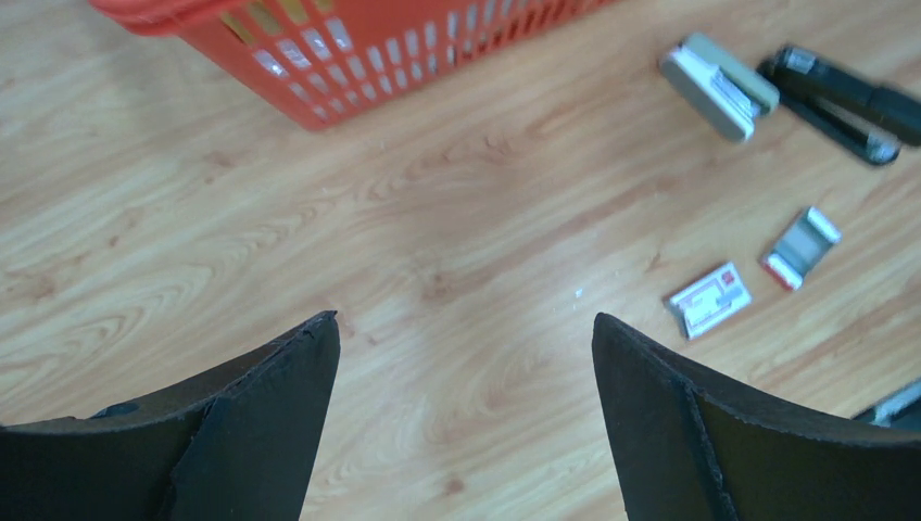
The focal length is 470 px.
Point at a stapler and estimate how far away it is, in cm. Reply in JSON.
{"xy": [861, 113], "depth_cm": 40.2}
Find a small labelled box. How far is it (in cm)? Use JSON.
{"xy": [810, 238], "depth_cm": 42.5}
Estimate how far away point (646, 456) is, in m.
0.104
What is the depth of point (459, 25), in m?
0.346
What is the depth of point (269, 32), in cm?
25.4
